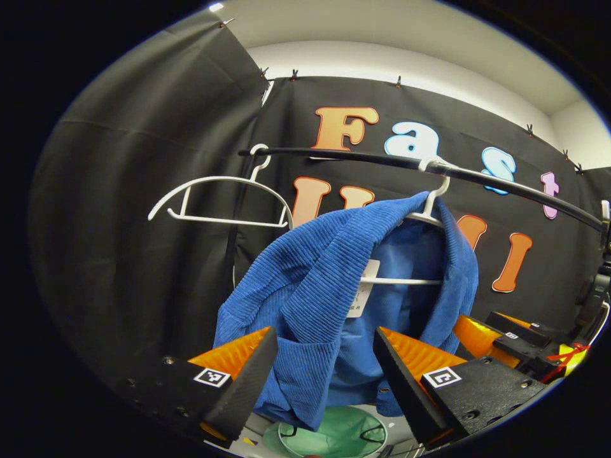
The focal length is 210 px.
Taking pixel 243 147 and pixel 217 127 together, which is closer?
pixel 217 127

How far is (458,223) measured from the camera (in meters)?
0.590

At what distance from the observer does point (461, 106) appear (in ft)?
1.822

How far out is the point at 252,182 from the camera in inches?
15.65

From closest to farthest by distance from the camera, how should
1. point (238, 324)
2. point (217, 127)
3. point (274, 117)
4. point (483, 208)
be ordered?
point (238, 324)
point (483, 208)
point (217, 127)
point (274, 117)

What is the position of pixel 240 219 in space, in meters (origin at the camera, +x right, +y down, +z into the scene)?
(-0.141, -0.024, 0.421)

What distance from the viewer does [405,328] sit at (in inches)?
10.66

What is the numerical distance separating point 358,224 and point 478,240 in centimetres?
71.2

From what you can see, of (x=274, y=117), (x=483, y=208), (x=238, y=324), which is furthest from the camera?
(x=274, y=117)

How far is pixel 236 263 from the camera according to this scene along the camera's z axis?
909 mm

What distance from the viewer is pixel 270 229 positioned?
0.914m

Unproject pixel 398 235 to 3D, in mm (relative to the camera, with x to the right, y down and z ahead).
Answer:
(118, 10, 241)

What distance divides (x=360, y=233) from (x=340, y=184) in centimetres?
59.1

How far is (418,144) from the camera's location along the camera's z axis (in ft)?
2.112

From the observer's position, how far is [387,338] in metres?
0.112

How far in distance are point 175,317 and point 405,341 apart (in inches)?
33.38

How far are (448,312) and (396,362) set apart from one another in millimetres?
209

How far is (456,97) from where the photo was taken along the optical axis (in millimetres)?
564

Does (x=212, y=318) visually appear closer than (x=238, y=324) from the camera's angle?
No

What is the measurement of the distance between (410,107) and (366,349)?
0.980m

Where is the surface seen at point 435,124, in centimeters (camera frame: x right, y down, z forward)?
(52.3, -50.6, 61.7)

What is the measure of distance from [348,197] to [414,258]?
0.498m
